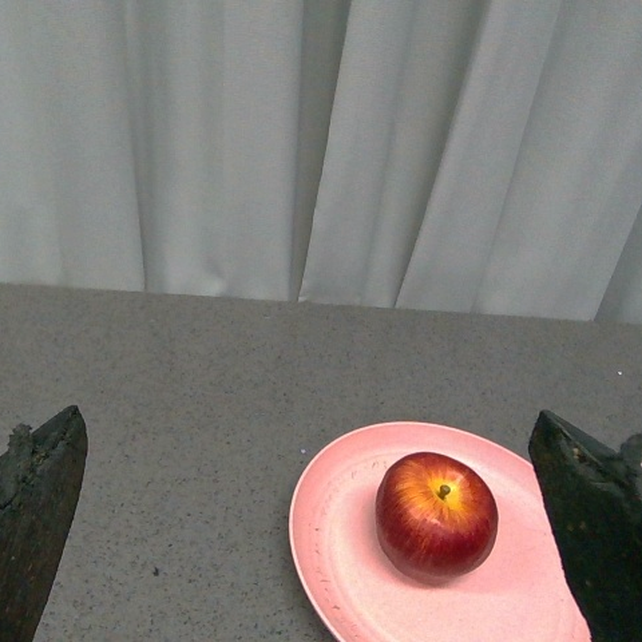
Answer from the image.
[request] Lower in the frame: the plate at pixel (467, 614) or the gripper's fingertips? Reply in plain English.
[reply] The plate at pixel (467, 614) is lower in the frame.
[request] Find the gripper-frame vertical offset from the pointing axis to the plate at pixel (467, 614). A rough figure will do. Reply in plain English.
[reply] Nudge it 27 centimeters down.
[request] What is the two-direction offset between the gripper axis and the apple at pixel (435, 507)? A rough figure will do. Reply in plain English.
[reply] Move the gripper 11 centimeters to the right and 20 centimeters down.
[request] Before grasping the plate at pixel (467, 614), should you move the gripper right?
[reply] Yes.
